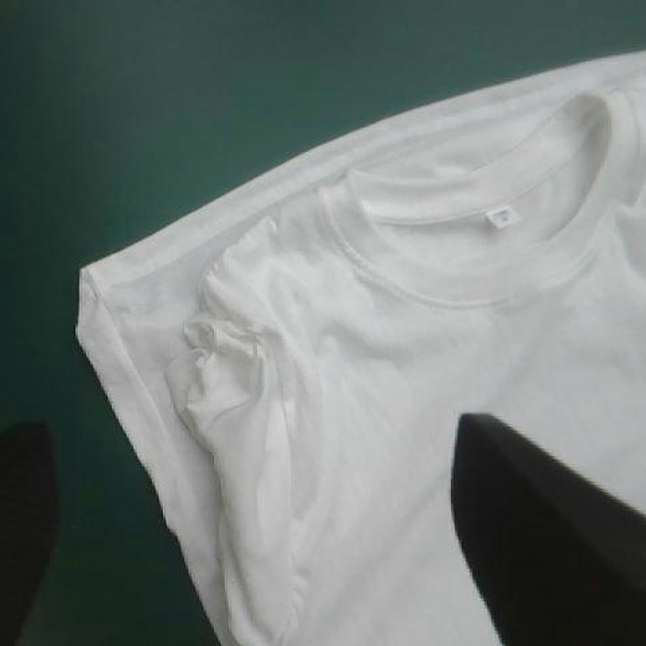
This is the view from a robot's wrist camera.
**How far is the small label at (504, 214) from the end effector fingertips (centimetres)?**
31.8 centimeters

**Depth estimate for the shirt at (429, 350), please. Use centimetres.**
37.5 centimeters

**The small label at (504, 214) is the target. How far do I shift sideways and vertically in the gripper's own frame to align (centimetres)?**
15.0 centimeters right; 2.5 centimeters down

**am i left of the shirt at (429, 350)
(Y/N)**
Y

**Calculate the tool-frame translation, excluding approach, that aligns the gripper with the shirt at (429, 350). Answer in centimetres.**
10.2 centimeters right; 9.3 centimeters down

